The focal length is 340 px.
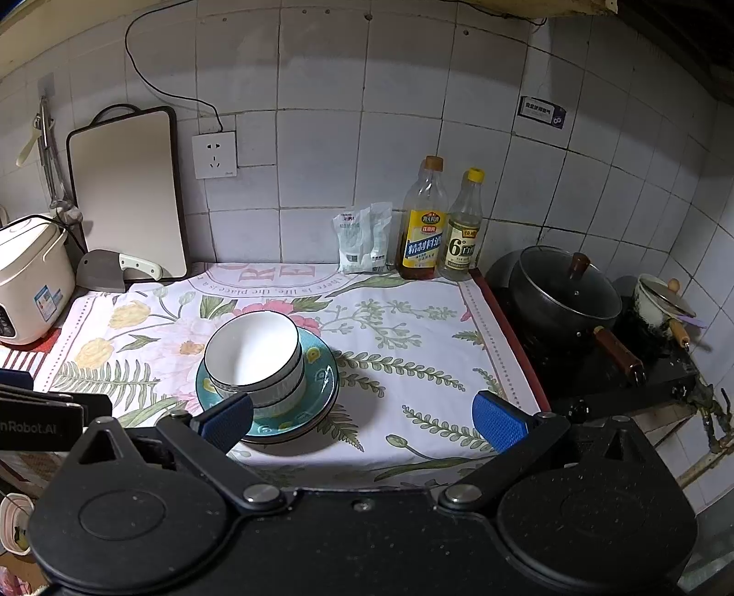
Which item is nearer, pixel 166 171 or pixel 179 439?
pixel 179 439

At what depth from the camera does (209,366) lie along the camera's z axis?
36.9 cm

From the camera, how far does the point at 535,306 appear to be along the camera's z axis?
23.10 inches

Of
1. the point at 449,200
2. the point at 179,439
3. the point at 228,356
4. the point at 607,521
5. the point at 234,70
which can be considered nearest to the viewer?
the point at 607,521

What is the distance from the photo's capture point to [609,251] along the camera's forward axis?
0.78 meters

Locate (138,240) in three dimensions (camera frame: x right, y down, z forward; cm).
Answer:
(-46.7, -16.4, 59.1)

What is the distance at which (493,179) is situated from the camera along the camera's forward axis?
2.088 ft

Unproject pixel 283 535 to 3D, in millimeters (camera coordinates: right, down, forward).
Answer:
(-13, 36, 47)

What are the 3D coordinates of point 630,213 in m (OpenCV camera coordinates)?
(0.733, -0.288, 0.690)

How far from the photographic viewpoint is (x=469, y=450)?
44.3cm

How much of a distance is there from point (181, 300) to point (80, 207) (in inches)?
13.19

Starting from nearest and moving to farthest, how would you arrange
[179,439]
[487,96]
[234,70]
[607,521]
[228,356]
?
[607,521] → [179,439] → [228,356] → [234,70] → [487,96]

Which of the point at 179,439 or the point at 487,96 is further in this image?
the point at 487,96

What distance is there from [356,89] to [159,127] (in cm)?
36.4

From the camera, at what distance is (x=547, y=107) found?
0.52 m

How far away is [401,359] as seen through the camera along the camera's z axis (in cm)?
55.3

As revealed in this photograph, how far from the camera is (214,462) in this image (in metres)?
0.07

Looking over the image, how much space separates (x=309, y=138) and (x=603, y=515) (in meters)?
0.65

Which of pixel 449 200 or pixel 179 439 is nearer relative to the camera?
pixel 179 439

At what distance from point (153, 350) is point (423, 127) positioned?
631 millimetres

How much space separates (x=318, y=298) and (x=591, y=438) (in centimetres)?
60.0

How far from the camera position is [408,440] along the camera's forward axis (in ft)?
1.46

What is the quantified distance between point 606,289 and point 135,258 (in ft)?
3.26
